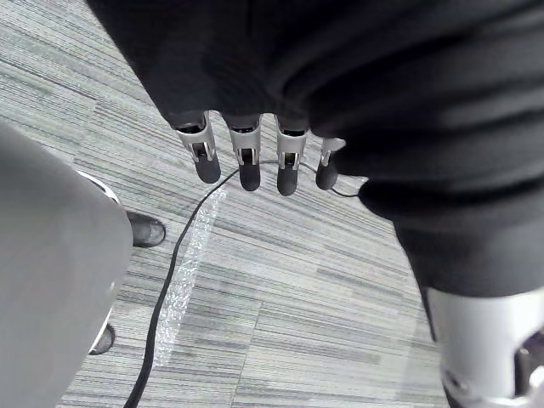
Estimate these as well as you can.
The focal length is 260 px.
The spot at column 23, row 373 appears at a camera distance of 114 mm.
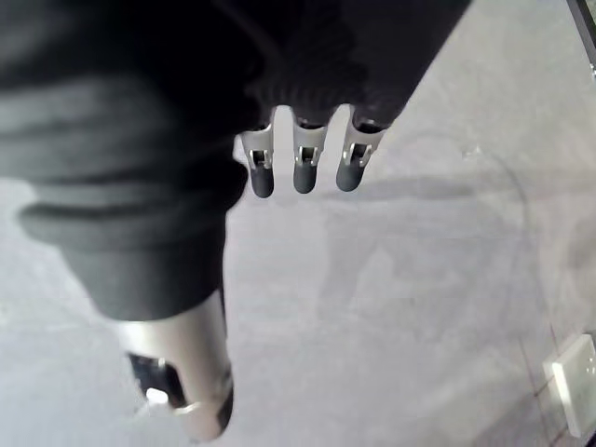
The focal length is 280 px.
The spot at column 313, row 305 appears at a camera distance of 229 mm.
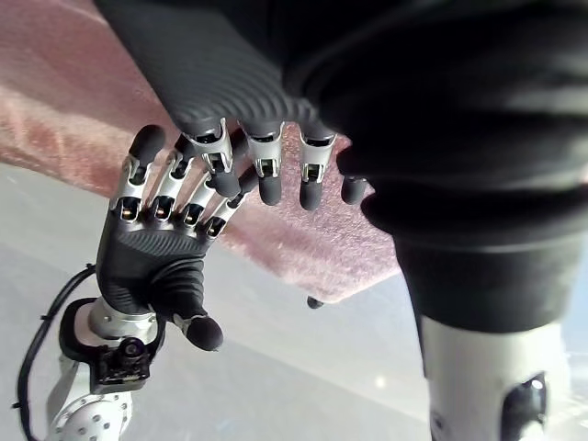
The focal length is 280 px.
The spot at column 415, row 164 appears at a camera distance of 53 mm.
